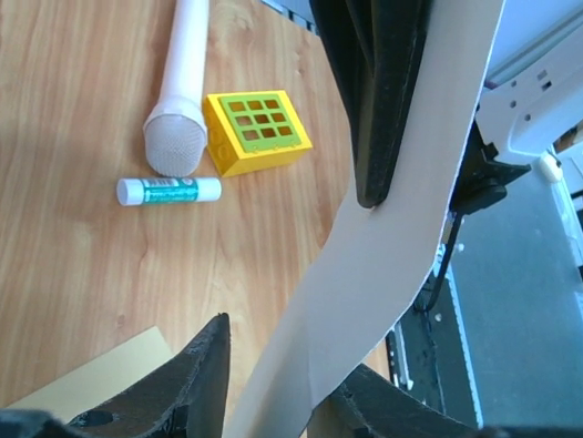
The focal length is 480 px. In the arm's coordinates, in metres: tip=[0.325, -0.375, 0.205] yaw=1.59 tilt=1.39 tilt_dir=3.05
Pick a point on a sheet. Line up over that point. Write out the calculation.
Sheet: at (364, 277)
Where the gripper would land: (103, 417)
Error right in the image ≈ 0.002 m
Error up in the image ≈ 0.000 m
Image right, in the arm's axes = (cos(yaw), sin(yaw)) = (cos(1.59), sin(1.59)) = (-0.019, 1.000)
Image up, in the arm's axes = (-sin(yaw), cos(yaw)) = (-1.000, -0.019)
Move = error right * image right + error up * image up = 0.002 * (-0.019, 1.000) + 0.000 * (-1.000, -0.019) = (0.000, 0.002) m
Goal = tip + move = (0.325, -0.375) + (0.000, 0.002) = (0.325, -0.373) m
Length of the move = sqrt(0.000^2 + 0.002^2) = 0.002 m
Lined up already (within 0.02 m)? 0.002 < 0.02, so yes
